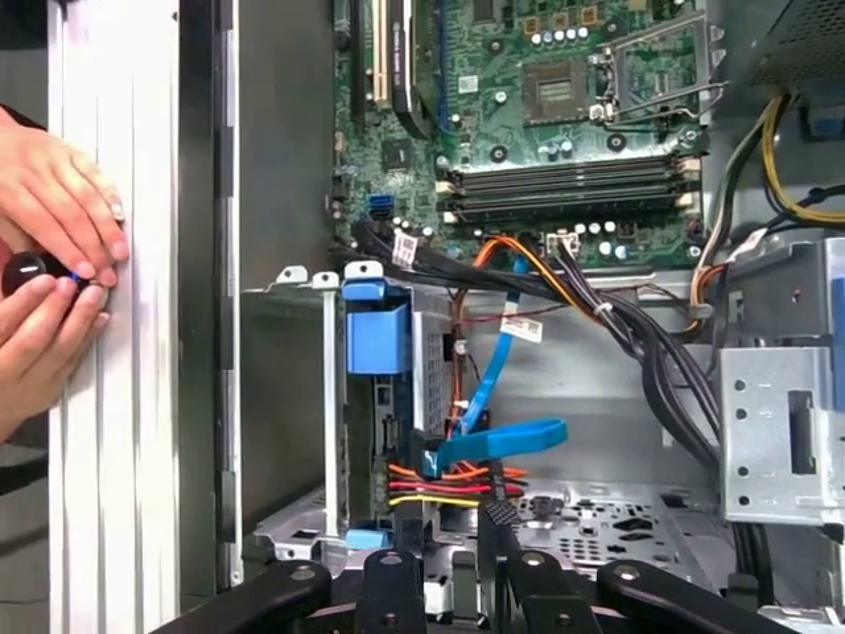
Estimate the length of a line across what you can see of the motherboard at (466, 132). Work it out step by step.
Real size ≈ 25.0 cm
Edge pixels: (336, 130), (705, 137)
Size in pixels = √((705 - 336)² + (137 - 130)²) = 369 px
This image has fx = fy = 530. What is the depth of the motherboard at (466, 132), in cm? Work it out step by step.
Depth = focal length × real size / size in pixels = 530 × 25.0 / 369 = 35.9 cm
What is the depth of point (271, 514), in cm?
27.6
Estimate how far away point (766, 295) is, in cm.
23.0
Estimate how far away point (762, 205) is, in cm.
31.9
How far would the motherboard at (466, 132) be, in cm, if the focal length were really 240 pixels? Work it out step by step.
Depth = focal length × real size / size in pixels = 240 × 25.0 / 369 = 16.3 cm
